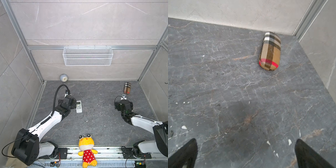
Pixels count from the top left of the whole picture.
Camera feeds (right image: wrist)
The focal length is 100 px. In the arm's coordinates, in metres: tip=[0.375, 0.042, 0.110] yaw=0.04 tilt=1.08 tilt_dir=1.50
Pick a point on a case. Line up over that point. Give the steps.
Case: at (270, 51)
Spot straight below the gripper: (234, 150)
Offset right in the picture ≈ 0.087 m
Offset up in the picture ≈ 0.234 m
Picture right, in the arm's axes = (cos(yaw), sin(yaw)) = (cos(0.04), sin(0.04)) = (0.999, 0.040)
Picture up, in the arm's axes = (-sin(yaw), cos(yaw)) = (-0.040, 0.999)
Move = offset right × picture right + offset up × picture up = 0.087 × (0.999, 0.040) + 0.234 × (-0.040, 0.999) = (0.078, 0.237) m
New position = tip + move = (0.375, 0.042) + (0.078, 0.237) = (0.453, 0.279) m
Distance to move = √(0.078² + 0.237²) = 0.250 m
Already lined up (within 0.02 m)? 0.250 ≥ 0.02, so no
